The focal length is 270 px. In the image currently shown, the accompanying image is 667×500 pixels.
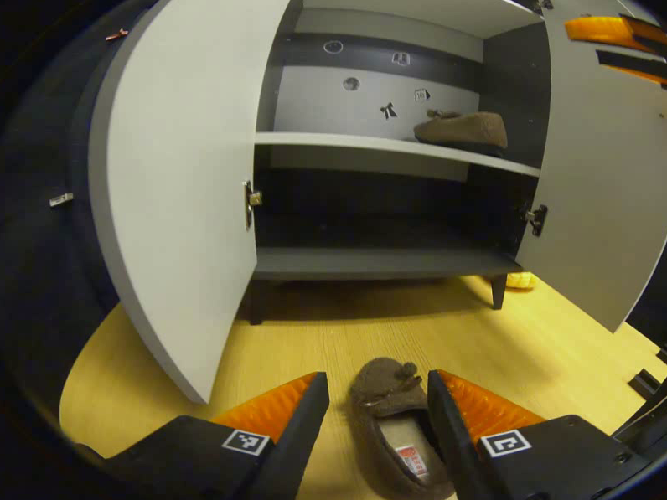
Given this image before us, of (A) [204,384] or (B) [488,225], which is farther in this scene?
(B) [488,225]

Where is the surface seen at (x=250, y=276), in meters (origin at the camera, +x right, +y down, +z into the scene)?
(-0.114, 0.040, 0.349)

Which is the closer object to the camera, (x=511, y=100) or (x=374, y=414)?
(x=374, y=414)

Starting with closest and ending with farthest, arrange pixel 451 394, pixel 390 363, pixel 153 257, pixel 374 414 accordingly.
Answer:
1. pixel 451 394
2. pixel 153 257
3. pixel 374 414
4. pixel 390 363

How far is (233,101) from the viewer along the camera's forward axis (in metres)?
0.21

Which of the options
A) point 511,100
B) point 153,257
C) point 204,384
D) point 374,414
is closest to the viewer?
point 153,257

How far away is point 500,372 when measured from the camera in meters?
0.32

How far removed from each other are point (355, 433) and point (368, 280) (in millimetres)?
372

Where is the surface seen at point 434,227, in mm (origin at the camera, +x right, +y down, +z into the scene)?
(232, -60, 585)

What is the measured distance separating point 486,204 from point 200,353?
0.60m

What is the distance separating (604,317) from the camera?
0.22 m

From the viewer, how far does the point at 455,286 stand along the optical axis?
0.56 metres

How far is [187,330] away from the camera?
178 mm

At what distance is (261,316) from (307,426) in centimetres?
35.5

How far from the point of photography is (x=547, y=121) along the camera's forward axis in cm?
31.2

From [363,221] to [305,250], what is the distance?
0.639ft

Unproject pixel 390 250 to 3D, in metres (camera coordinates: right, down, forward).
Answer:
(0.098, 0.002, 0.456)

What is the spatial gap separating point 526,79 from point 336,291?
2.161ft

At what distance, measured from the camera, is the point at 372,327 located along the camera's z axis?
0.44 meters

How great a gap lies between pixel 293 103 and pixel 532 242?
59.8cm

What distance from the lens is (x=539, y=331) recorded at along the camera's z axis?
399 mm

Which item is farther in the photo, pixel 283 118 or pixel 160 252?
pixel 283 118

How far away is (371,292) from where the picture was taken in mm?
536
